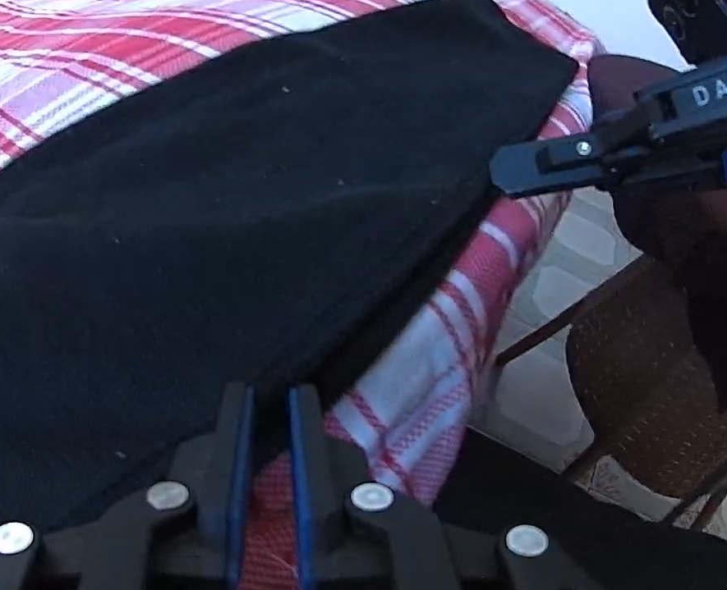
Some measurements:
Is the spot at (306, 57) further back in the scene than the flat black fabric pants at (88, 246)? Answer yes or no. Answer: Yes.
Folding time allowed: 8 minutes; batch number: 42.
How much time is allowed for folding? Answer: 8 minutes
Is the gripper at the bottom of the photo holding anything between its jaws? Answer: Nothing visible between its jaws
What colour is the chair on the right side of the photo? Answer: The chair is brown.
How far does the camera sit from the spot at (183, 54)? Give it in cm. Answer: 24.4 centimeters.
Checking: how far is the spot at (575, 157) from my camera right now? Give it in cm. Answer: 16.9 centimeters.
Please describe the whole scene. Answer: A dark piece of fabric is spread over a surface covered with a checked cloth. One gripper points in from the bottom edge and another reaches in from the right. A chair and a pale patterned floor can be seen beyond the edge of the cloth.
